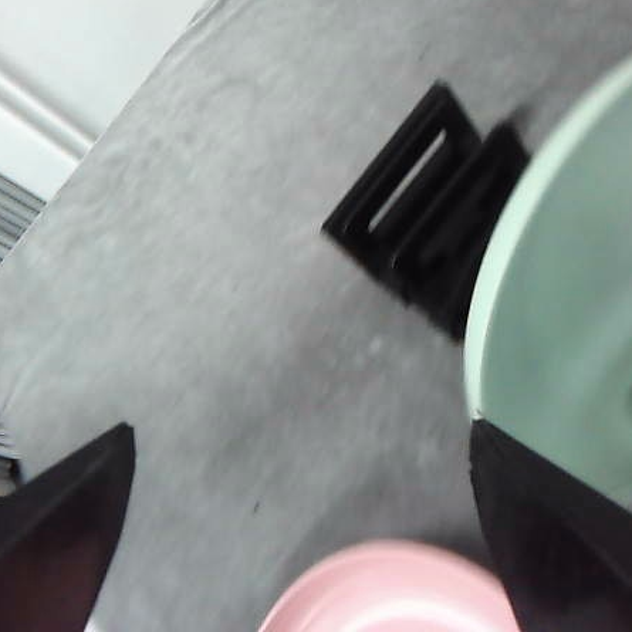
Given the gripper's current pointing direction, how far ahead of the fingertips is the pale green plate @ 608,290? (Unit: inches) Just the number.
5.8
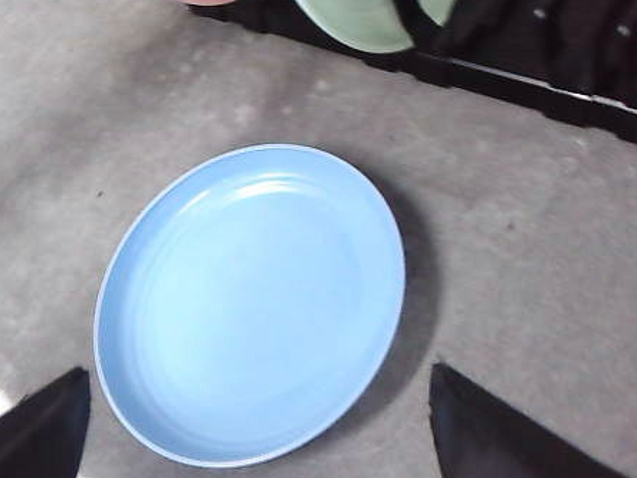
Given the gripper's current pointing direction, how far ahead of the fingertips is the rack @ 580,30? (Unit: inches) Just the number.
11.2
